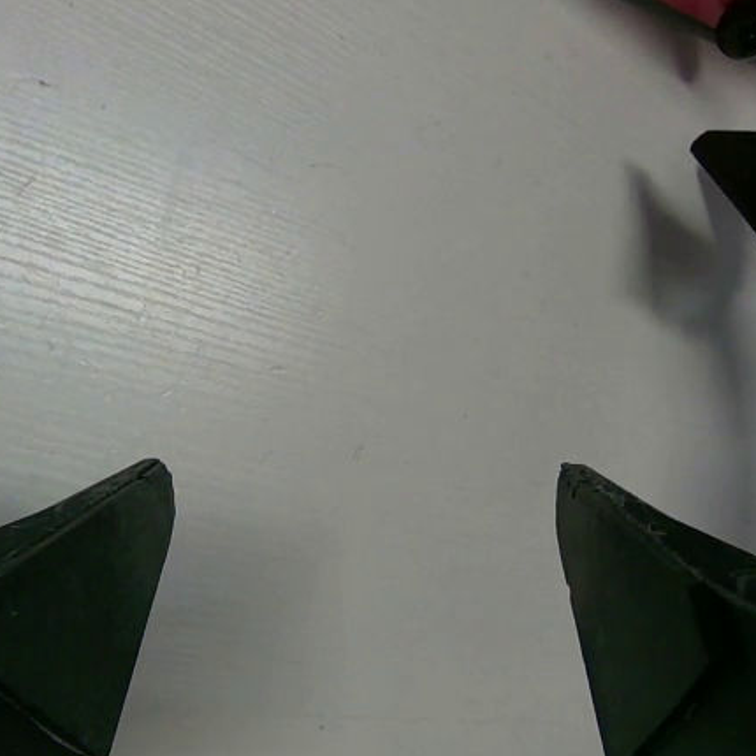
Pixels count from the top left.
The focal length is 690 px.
Prompt: How much more forward travel do the fingers need to be level with the black knob seen at column 748, row 25 (mm)? A rough figure will do. Format: JSON
Response: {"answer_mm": 296}

Prompt: Looking at the image, does the black knob seen at column 748, row 25 sit to the right of the end effector? Format: JSON
Response: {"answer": true}

